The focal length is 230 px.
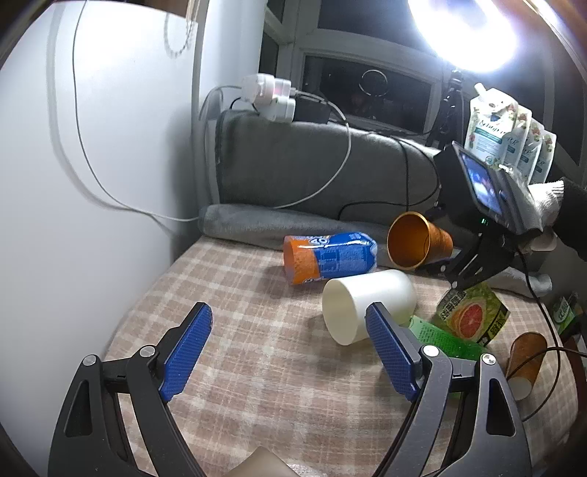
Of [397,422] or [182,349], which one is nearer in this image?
[182,349]

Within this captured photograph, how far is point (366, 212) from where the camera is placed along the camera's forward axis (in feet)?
1.18

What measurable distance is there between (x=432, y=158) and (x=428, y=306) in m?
0.23

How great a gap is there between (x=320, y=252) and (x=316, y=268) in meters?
0.02

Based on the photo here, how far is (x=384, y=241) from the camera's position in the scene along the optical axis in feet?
1.14

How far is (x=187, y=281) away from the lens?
288mm

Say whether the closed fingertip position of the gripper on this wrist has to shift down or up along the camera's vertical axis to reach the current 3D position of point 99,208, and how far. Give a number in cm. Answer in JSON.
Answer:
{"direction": "up", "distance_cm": 7.7}

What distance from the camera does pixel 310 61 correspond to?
31.93 inches

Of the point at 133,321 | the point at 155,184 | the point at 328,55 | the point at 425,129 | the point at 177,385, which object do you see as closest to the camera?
the point at 177,385

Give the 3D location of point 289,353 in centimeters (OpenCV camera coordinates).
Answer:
(0.0, 11.5, 22.0)

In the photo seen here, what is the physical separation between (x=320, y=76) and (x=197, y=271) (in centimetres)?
104.1

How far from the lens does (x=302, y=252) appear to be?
0.27m

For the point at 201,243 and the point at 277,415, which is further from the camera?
the point at 201,243

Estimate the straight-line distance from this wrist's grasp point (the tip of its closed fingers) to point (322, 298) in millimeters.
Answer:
141

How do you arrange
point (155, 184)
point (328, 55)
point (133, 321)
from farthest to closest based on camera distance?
1. point (328, 55)
2. point (155, 184)
3. point (133, 321)

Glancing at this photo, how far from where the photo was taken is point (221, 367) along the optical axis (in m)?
0.20

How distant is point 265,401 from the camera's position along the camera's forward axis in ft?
0.57

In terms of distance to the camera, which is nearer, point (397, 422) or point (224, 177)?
point (397, 422)

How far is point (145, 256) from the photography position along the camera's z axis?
0.993ft

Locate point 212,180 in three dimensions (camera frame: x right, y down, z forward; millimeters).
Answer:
(-138, -115, 383)

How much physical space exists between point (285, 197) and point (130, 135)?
0.879 feet

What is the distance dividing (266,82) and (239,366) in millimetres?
367

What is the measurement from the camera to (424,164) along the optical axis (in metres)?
0.29

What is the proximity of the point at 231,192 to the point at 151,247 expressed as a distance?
172mm

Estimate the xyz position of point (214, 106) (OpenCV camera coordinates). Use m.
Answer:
(-0.145, -0.269, 0.364)

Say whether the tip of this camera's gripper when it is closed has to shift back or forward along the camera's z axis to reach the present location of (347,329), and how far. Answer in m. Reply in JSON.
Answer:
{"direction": "forward", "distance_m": 0.081}

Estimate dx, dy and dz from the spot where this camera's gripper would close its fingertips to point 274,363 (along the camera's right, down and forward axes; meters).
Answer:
(-0.014, 0.087, 0.077)
